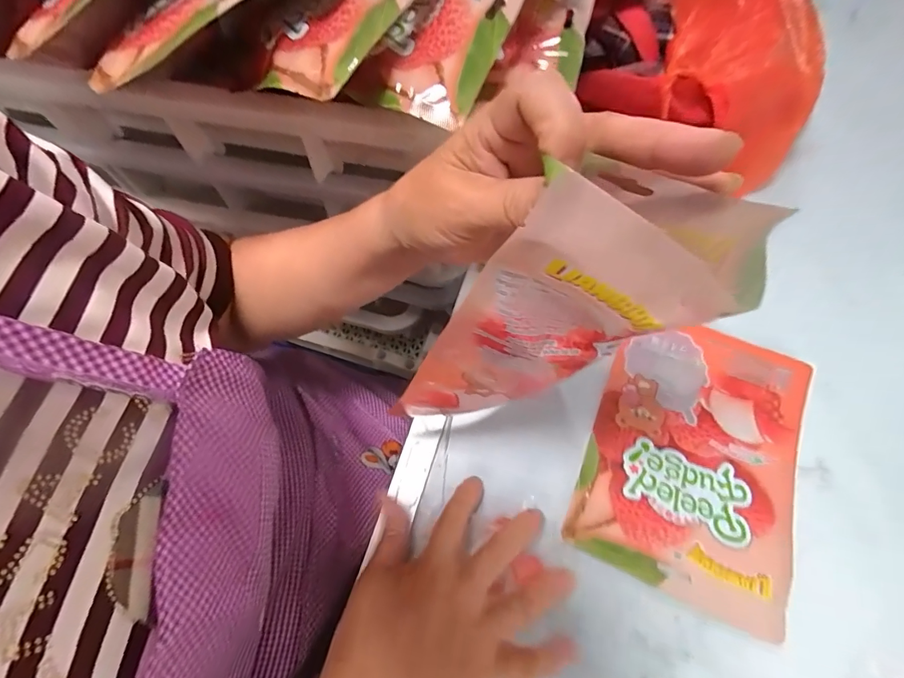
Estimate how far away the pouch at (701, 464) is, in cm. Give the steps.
Edge pixels: (753, 344), (679, 601)
Real size ≈ 21.0 cm
Size in pixels = sqrt((753 - 679)^2 + (601 - 344)^2) = 267 px
Focal length ≈ 420 px
Depth = focal length * real size / size in pixels = 420 * 21.0 / 267 = 33.0 cm
